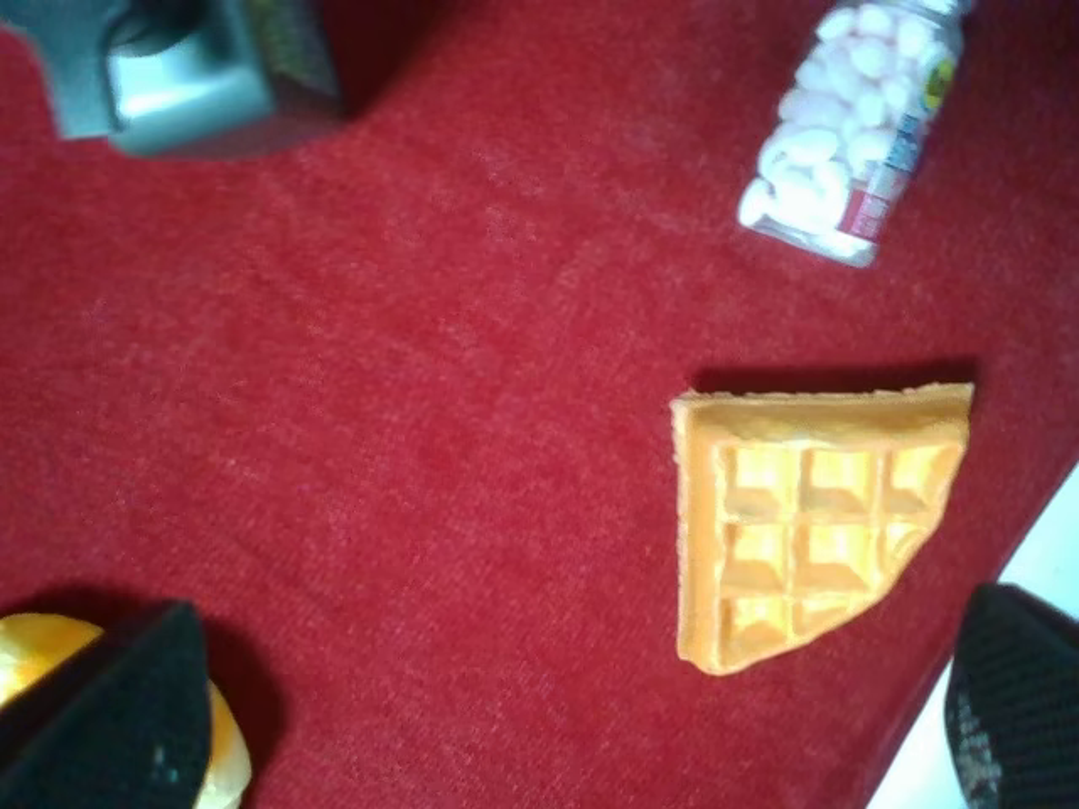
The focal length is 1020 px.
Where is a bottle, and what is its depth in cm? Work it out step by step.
Pixel: (837, 160)
Endpoints: (794, 86), (923, 141)
Size in the image = sqrt((923 - 794)^2 + (141 - 86)^2) = 140 px
Real size ≈ 3.7 cm
Depth = focal length * real size / size in the image = 1020 * 3.7 / 140 = 27.0 cm
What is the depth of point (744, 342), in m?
0.32
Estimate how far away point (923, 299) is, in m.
0.31
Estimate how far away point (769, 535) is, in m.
0.30
